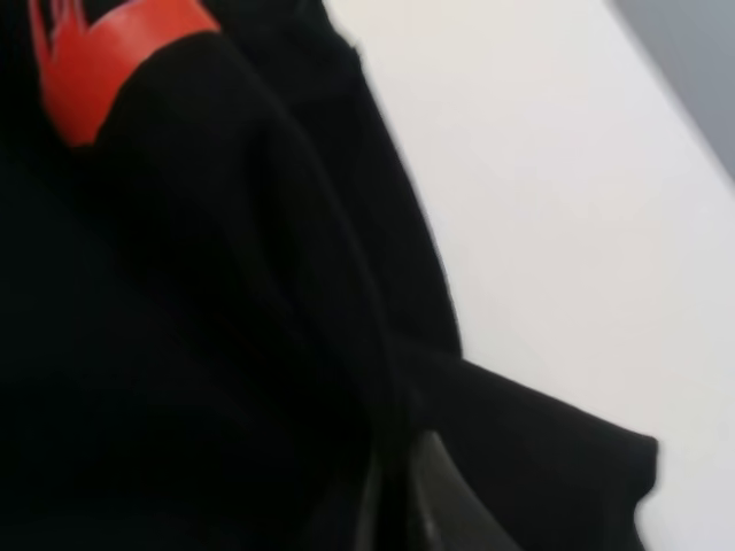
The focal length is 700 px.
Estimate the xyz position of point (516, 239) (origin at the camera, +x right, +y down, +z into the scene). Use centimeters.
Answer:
(5.4, -1.4, 25.8)

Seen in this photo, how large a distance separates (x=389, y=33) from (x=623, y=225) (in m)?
0.12

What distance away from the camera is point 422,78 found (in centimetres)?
25.3

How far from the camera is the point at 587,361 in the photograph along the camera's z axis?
26.1cm

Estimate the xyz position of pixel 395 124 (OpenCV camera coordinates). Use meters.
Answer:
(0.009, -0.053, 0.243)

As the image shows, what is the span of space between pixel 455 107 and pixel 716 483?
6.92 inches

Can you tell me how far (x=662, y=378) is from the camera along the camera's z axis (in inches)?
10.86

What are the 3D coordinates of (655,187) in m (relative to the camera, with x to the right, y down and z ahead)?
(0.122, -0.038, 0.301)

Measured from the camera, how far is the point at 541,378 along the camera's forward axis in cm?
24.8

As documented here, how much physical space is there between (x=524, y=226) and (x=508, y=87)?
56mm

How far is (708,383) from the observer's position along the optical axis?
0.29 metres

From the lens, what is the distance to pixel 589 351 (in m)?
0.26

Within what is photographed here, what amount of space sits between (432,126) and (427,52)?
0.095ft

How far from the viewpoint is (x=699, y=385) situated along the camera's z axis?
28.5 centimetres

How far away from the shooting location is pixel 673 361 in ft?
0.92

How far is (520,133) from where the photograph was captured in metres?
0.27

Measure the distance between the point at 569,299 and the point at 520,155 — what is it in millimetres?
58

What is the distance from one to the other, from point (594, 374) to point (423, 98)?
119mm
